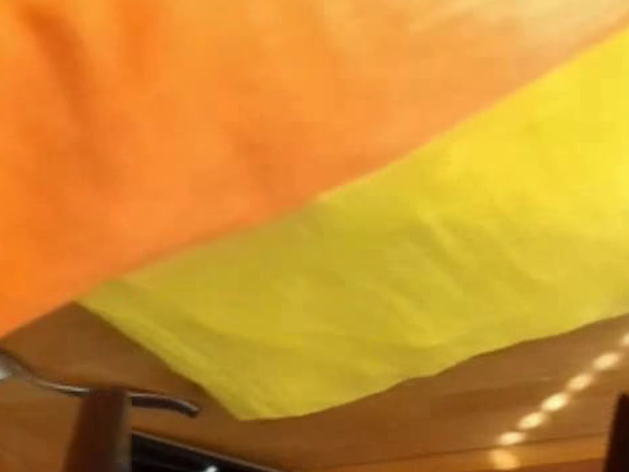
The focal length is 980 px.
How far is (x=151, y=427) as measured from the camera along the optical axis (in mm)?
752

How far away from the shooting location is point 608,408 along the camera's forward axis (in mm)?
672

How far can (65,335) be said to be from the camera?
2.289 feet

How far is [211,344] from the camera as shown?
48.6cm

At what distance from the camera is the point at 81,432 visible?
137 millimetres

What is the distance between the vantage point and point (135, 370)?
714 mm

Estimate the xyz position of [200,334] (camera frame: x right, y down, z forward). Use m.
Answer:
(-0.056, 0.048, 0.476)

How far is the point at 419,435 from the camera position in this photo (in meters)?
0.718

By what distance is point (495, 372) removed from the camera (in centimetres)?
66.0

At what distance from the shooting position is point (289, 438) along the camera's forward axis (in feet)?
2.431
